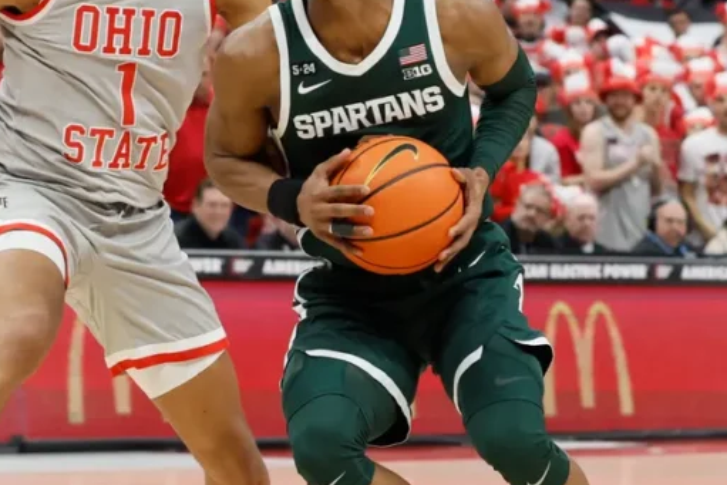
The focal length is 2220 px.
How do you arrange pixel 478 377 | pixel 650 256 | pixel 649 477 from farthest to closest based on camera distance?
pixel 650 256 → pixel 649 477 → pixel 478 377

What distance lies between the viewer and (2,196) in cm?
635

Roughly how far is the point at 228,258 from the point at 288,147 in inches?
324

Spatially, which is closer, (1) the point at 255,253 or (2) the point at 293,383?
(2) the point at 293,383

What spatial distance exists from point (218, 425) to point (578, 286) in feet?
30.5

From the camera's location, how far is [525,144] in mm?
15983

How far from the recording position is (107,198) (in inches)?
254

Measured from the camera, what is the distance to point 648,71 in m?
18.9

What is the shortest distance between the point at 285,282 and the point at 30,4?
8167mm

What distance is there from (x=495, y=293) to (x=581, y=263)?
9558 mm

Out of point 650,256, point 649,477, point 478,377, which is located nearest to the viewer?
point 478,377

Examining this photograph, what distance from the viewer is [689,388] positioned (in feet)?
53.0

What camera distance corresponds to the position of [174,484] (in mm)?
12091

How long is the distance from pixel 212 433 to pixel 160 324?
349mm

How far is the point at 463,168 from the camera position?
6099 millimetres

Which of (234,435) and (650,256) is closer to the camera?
(234,435)

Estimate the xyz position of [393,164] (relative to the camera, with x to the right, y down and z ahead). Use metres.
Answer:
(0.08, -0.20, 5.77)

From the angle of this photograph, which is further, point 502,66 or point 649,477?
point 649,477

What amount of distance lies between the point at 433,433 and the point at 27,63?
9.13 m

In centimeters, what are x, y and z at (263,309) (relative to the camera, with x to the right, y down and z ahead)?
(-65, 44, 1446)

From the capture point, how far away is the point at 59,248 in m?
6.22

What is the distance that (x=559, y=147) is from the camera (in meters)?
16.9

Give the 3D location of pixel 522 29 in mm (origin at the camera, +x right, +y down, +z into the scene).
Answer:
(1431, -1916, 20000)
